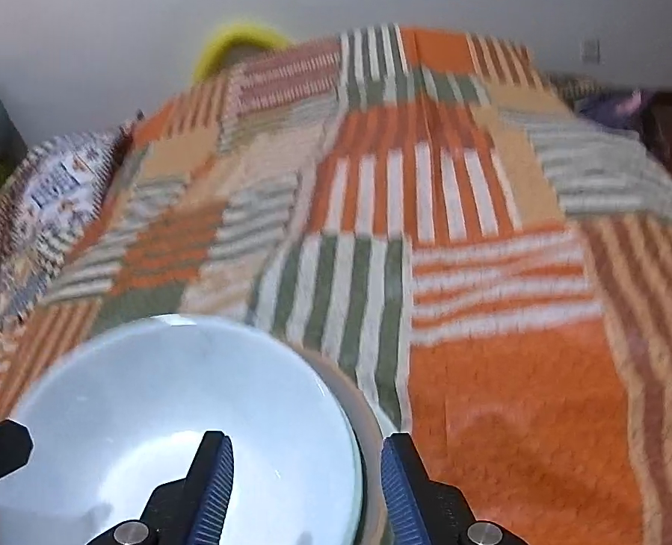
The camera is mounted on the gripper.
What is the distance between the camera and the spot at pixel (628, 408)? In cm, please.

It's about 19.2 cm away.

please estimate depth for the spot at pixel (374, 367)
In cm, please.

Its depth is about 25.6 cm.

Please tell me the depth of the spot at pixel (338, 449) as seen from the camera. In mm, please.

I'd estimate 153 mm.

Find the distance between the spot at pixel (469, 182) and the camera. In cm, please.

Somewhere near 36.7 cm.

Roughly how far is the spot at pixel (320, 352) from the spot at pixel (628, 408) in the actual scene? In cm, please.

Close to 17.8 cm.

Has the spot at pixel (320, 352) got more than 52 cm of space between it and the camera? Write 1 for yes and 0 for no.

0

